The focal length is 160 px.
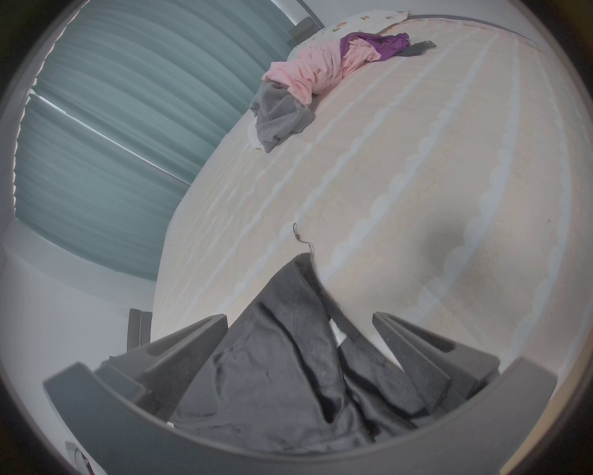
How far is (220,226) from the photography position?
0.333 metres

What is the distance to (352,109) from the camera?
206 millimetres

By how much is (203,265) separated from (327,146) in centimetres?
33.7

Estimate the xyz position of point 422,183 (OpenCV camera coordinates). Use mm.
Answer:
(110, -47, 114)

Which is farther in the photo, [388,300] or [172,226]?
[172,226]

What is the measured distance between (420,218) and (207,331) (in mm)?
161

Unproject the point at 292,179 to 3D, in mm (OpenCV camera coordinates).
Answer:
(-5, -85, 227)

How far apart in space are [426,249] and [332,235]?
84mm

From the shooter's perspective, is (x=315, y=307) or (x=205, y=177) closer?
(x=315, y=307)

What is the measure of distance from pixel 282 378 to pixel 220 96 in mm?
1576

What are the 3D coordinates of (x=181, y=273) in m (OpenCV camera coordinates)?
(-0.360, 0.112, 0.427)

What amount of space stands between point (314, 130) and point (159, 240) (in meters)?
2.078

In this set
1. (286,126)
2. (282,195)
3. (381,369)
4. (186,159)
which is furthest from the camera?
(186,159)

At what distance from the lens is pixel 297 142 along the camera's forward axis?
0.259 metres

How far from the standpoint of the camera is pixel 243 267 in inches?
8.90

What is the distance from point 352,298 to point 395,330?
5.8 cm

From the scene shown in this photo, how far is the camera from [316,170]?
20.3 centimetres

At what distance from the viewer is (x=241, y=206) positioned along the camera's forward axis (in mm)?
302

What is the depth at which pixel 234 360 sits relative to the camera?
163 millimetres

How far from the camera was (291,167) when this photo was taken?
24.1cm

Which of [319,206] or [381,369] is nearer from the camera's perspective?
[381,369]

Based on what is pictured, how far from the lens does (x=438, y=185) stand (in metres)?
0.104

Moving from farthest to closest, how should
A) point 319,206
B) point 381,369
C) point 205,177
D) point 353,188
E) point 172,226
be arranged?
point 172,226 → point 205,177 → point 319,206 → point 353,188 → point 381,369
